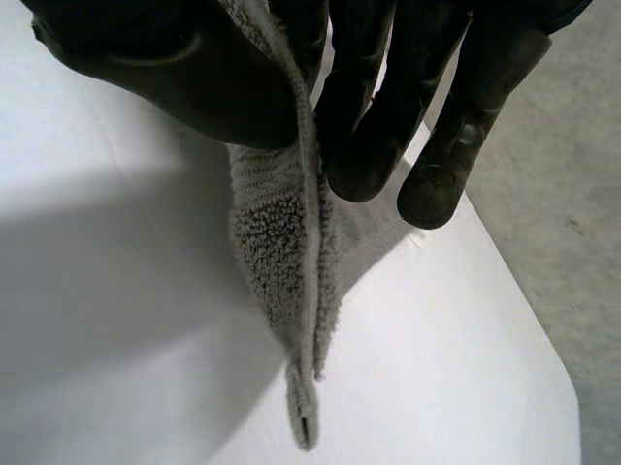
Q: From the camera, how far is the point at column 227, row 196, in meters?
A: 0.225
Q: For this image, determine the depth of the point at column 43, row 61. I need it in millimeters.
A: 178
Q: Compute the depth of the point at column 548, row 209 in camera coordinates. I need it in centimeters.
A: 55.7
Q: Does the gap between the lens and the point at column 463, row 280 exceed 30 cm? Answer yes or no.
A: yes
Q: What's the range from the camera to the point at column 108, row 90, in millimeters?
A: 196
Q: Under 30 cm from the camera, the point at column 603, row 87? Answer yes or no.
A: no
